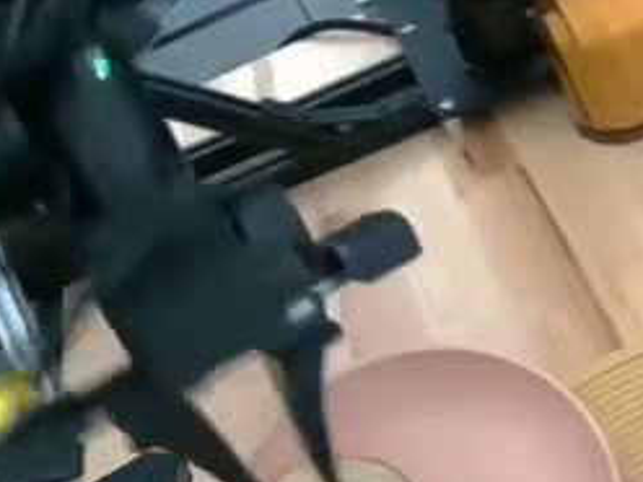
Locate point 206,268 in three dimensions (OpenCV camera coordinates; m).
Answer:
(-0.038, 0.010, 0.283)

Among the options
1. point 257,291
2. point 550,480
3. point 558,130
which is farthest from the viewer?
point 558,130

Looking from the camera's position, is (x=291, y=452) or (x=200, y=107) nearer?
(x=291, y=452)

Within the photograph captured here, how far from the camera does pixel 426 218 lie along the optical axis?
1.777 feet

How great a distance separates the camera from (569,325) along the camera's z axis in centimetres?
44.5

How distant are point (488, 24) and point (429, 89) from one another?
59mm

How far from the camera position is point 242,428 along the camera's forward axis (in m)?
0.479

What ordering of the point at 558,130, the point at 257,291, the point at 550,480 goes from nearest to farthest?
the point at 257,291
the point at 550,480
the point at 558,130

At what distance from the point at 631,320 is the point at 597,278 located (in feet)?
0.116

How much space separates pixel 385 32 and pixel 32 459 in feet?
1.534

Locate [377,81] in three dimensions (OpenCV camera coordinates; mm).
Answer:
(42, -115, 628)

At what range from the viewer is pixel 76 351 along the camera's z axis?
0.581m

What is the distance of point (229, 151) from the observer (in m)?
0.631

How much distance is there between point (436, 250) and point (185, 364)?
0.269 meters

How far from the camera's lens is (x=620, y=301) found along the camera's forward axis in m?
0.443

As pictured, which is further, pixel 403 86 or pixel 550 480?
pixel 403 86

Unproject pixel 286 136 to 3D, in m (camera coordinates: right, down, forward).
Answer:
(-0.023, -0.071, 0.591)

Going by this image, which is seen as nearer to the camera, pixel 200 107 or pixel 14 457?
pixel 14 457

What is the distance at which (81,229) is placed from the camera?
0.305 metres

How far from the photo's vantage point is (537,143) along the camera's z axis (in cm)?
55.1

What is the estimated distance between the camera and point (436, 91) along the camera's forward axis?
587 mm

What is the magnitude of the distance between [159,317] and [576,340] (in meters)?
0.246
